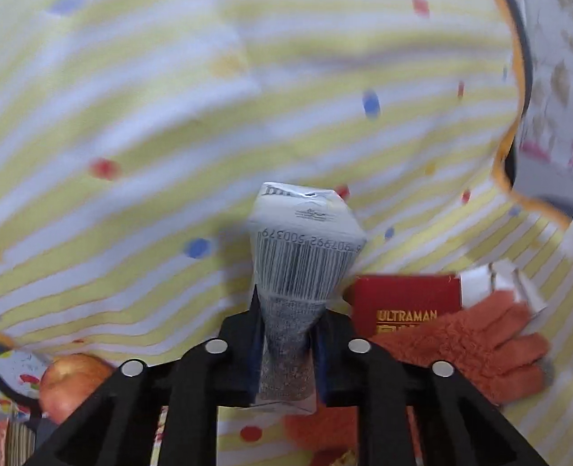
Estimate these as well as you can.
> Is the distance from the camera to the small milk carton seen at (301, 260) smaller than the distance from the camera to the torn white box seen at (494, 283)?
Yes
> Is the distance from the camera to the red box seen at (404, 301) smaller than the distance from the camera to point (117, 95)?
No
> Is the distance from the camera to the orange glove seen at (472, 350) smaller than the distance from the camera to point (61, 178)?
No
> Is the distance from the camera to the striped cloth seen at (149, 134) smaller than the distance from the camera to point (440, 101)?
Yes
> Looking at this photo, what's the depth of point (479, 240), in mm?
~227mm
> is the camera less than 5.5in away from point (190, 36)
Yes
